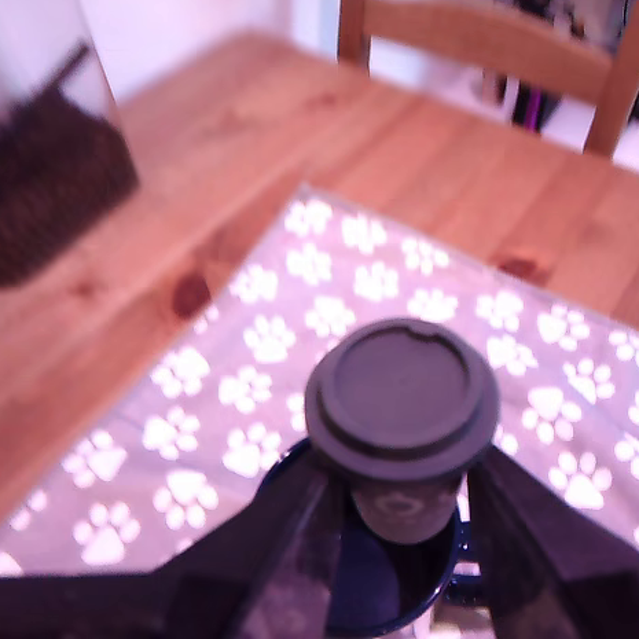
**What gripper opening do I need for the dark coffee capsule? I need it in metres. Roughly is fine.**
Around 0.03 m.

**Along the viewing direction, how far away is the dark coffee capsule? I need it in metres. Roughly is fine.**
Around 0.10 m.

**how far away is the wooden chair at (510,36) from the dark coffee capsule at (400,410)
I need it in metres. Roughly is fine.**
Around 0.62 m.

